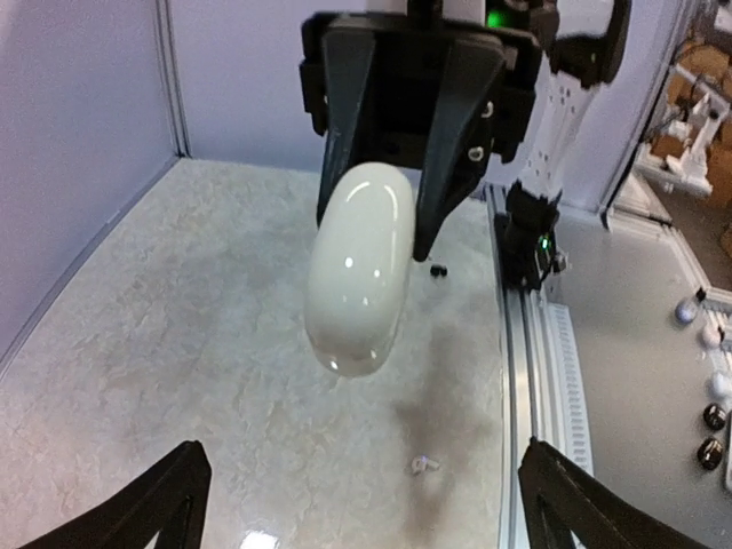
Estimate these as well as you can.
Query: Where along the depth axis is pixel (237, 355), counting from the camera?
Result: 0.482 metres
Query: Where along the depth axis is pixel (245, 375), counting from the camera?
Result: 0.463 metres
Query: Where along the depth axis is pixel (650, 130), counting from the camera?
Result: 0.619 metres
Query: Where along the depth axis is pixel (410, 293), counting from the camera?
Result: 0.582 metres
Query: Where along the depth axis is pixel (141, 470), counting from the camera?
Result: 0.355 metres
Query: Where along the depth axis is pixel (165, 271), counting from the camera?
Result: 0.574 metres
